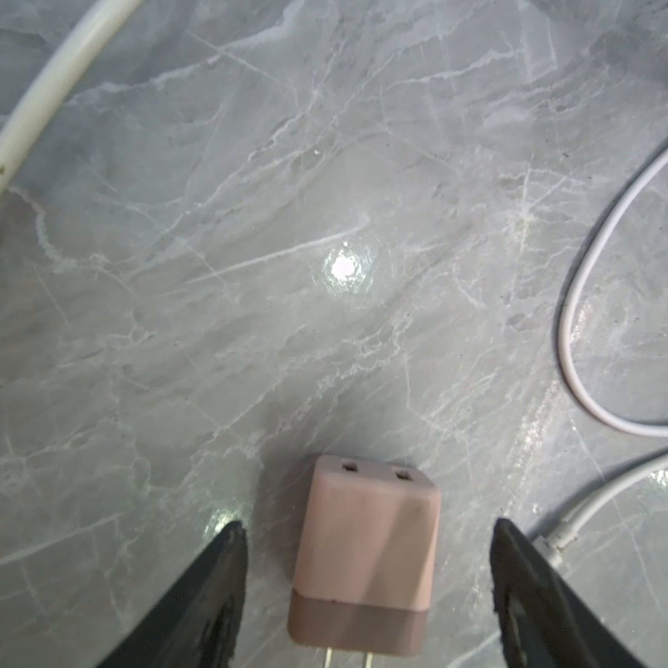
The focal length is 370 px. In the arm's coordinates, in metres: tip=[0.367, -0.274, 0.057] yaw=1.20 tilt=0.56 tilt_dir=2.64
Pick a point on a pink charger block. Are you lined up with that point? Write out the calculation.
Pink charger block: at (366, 556)
Where the gripper would land: (368, 516)
Gap right in the image ≈ 0.000 m
Gap up in the image ≈ -0.011 m
Image right, in the arm's axes = (cos(yaw), sin(yaw)) = (cos(1.20), sin(1.20)) = (0.362, 0.932)
Image up, in the arm's axes = (-sin(yaw), cos(yaw)) = (-0.932, 0.362)
Move = gap right · image right + gap up · image up = 0.000 · (0.362, 0.932) + (-0.011) · (-0.932, 0.362) = (0.010, -0.004) m
Target = tip + move = (0.367, -0.274) + (0.010, -0.004) = (0.377, -0.278) m
Distance to move = √(0.010² + (-0.004)²) = 0.011 m
Lined up (within 0.02 m)? 0.011 < 0.02, so yes
